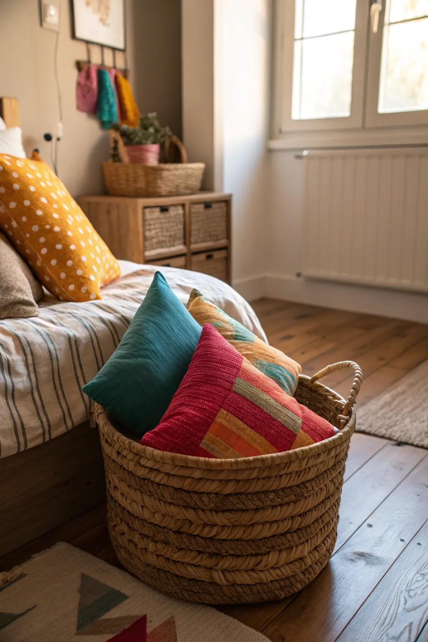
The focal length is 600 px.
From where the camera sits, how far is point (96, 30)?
2.70 m

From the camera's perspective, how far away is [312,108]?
3.26m

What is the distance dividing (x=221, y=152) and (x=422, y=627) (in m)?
2.51

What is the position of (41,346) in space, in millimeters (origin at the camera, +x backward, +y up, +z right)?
(-1240, -53, -359)

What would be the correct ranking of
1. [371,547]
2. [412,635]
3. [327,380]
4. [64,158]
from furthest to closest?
[64,158] → [327,380] → [371,547] → [412,635]

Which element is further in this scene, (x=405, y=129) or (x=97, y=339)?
(x=405, y=129)

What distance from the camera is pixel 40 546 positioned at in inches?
50.6

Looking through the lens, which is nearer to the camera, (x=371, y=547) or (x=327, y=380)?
(x=371, y=547)

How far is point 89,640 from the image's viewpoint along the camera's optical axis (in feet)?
3.32

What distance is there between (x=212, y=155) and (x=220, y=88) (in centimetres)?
33

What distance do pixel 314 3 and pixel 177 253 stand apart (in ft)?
5.20

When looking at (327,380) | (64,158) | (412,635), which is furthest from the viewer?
(64,158)

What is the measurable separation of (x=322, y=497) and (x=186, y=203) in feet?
6.08

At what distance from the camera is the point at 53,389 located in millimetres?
1253

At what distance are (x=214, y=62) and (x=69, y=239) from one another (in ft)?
5.94

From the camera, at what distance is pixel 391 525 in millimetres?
1368

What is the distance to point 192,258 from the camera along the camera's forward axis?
280cm

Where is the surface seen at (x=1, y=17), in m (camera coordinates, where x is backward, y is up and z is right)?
(-2.29, 1.17, -0.82)

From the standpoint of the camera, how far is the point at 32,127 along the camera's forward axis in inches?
98.5

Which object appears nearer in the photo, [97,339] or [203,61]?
[97,339]

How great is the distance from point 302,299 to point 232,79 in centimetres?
127

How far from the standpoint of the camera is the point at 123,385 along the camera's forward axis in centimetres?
113

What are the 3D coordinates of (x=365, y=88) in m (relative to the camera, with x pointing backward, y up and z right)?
(-3.02, 1.18, 0.77)
